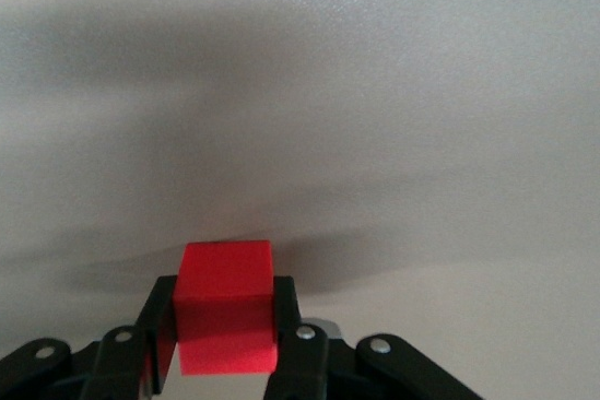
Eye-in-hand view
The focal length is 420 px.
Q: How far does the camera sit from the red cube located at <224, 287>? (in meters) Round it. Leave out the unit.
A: 0.14
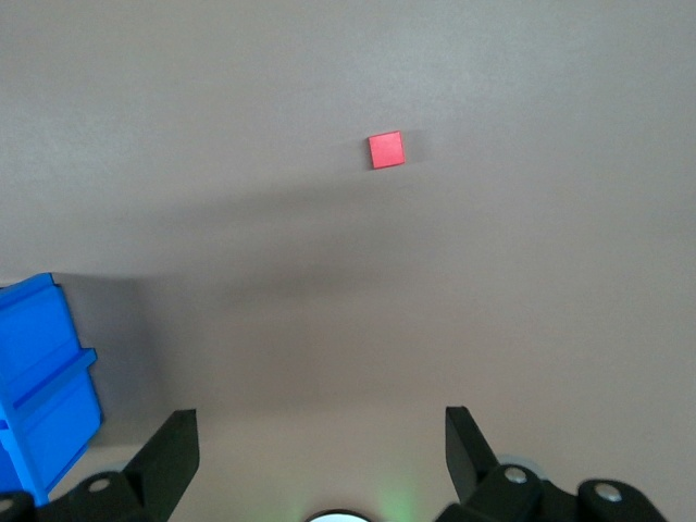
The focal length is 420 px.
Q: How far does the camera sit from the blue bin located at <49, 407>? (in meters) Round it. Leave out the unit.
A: 0.51
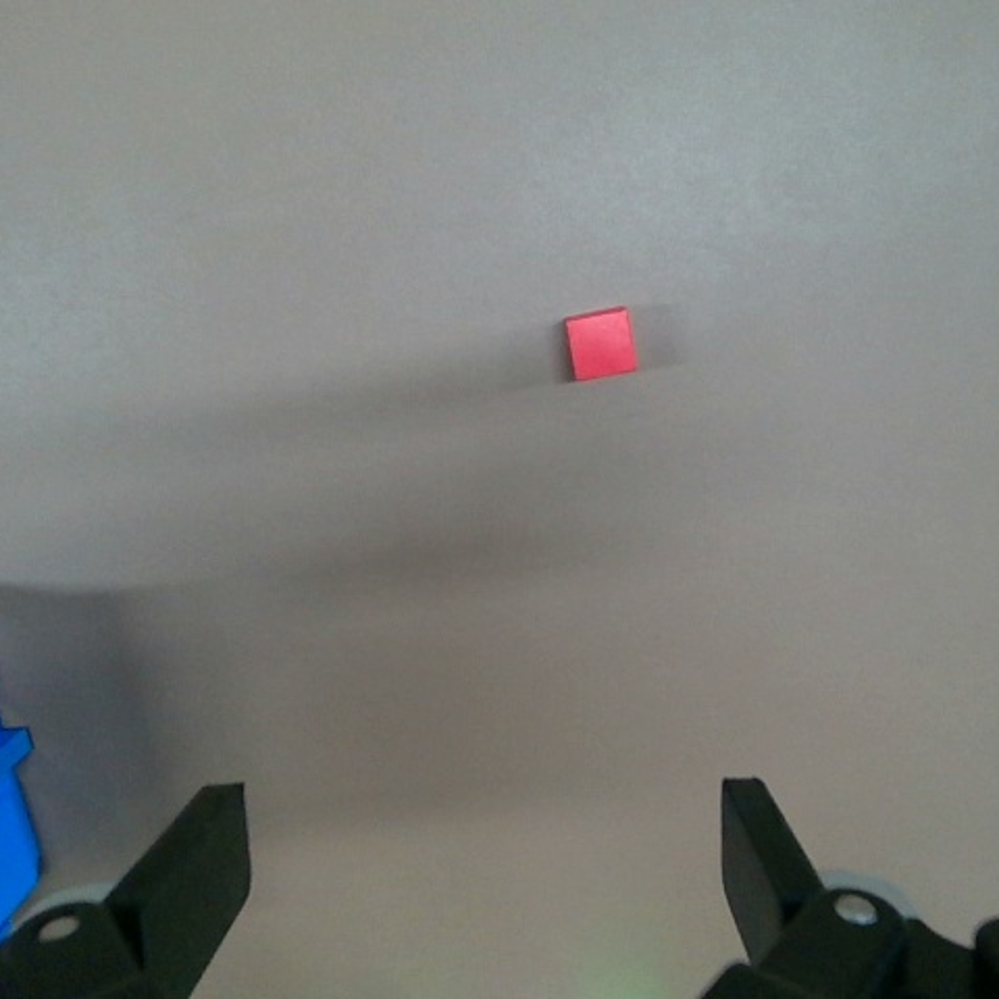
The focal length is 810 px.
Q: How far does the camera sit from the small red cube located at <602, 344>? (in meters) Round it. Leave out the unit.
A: 0.45
